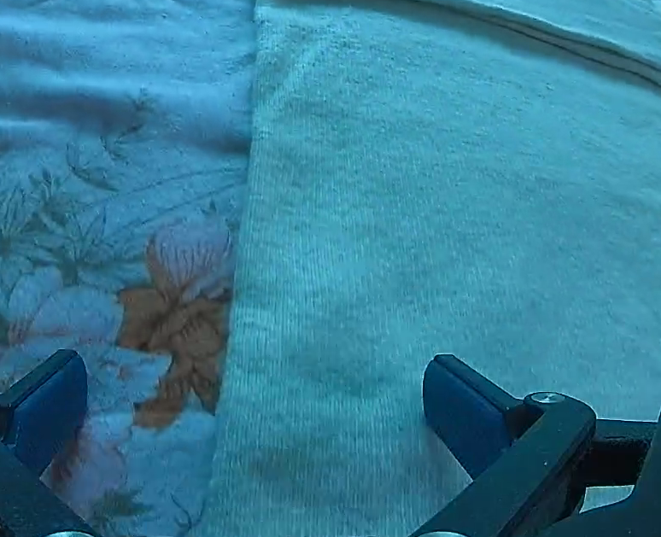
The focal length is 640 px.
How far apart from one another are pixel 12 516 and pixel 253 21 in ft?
0.836

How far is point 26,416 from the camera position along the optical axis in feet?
0.342

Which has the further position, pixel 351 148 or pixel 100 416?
pixel 351 148

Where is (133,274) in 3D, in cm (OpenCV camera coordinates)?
(-5.6, 0.2, 17.7)

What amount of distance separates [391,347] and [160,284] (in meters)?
0.068

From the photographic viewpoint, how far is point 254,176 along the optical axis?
20.9cm

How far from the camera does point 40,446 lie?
11.0 centimetres

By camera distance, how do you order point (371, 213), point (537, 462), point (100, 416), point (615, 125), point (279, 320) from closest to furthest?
1. point (537, 462)
2. point (100, 416)
3. point (279, 320)
4. point (371, 213)
5. point (615, 125)

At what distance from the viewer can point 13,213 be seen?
0.177m

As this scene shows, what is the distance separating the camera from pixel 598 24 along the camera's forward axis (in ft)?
1.193

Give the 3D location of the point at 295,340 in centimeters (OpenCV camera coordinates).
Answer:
(-0.9, 2.0, 17.4)

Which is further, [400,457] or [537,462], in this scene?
[400,457]

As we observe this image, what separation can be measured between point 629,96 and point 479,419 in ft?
0.932

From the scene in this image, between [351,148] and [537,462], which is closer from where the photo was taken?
[537,462]

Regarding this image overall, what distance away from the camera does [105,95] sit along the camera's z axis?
215 mm

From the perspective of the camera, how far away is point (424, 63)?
27.9cm

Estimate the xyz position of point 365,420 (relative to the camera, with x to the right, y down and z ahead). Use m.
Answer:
(0.009, 0.040, 0.163)

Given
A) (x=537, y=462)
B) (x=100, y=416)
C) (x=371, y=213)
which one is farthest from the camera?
(x=371, y=213)

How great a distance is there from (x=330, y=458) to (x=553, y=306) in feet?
0.336

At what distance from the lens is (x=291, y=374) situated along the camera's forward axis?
16.6cm

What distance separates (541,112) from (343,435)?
197 mm

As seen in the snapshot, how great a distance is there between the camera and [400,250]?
0.683 feet

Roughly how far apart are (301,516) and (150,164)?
0.123m
